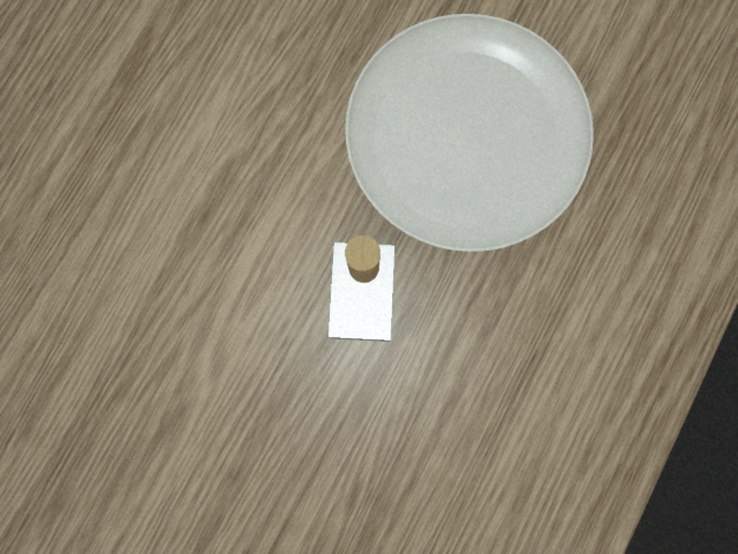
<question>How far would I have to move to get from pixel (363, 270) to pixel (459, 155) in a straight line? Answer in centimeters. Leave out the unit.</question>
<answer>15.5</answer>
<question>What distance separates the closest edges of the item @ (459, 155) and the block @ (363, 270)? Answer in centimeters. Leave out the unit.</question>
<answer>1.3</answer>
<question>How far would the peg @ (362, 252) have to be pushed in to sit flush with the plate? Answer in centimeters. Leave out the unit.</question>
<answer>6.1</answer>
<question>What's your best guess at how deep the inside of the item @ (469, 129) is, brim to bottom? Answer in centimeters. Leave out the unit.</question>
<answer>1.8</answer>
